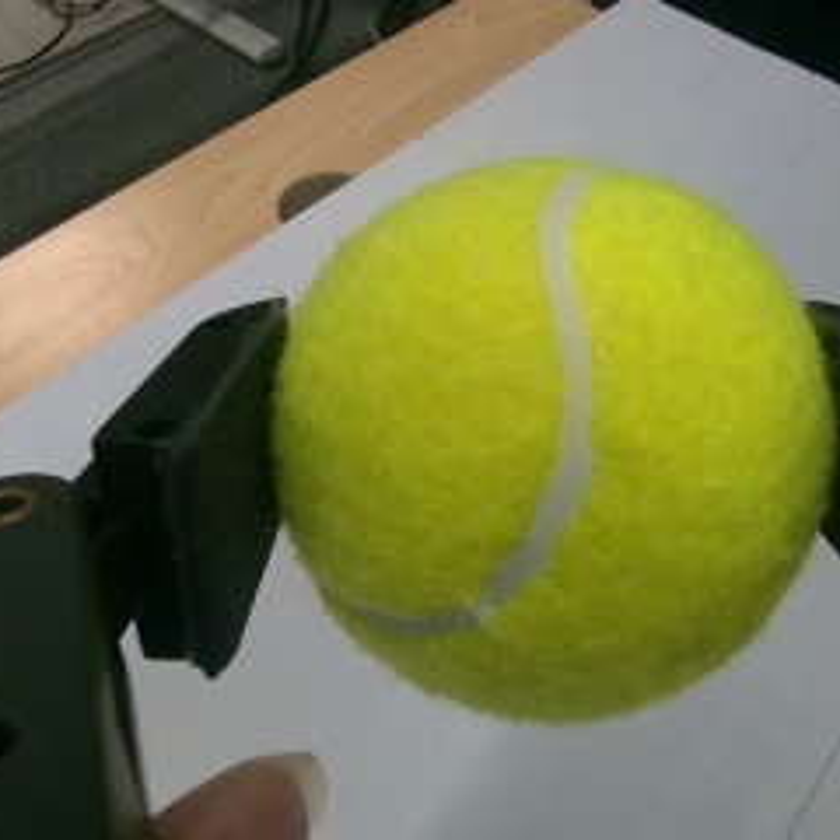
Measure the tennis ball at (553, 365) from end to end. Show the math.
Real size ≈ 6.7 cm
Edges: (553, 162), (553, 719)
Apparent size = 719 - 162 = 557 px
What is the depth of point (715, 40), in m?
0.444
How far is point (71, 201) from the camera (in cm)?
131.8
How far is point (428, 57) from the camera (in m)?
0.466
